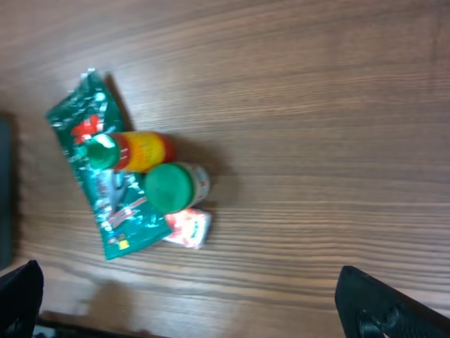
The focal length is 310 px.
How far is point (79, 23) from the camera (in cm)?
53.4
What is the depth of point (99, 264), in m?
0.538
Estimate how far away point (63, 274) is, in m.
0.570
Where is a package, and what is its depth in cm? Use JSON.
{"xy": [188, 222], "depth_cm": 44.4}
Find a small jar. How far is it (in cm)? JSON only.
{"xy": [176, 181], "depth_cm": 38.6}
